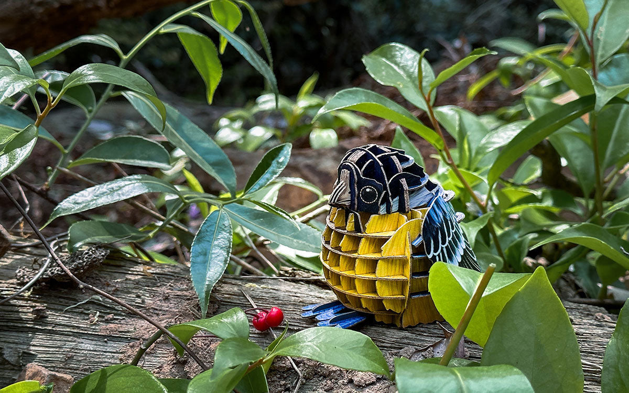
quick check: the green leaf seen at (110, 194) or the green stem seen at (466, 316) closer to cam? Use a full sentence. Measured from the camera, the closer of the green leaf seen at (110, 194) and the green stem seen at (466, 316) is the green stem.
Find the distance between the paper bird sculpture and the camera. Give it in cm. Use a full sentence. Measured from the camera, the paper bird sculpture is 34.7 cm away.
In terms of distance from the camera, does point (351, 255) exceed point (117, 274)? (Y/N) N
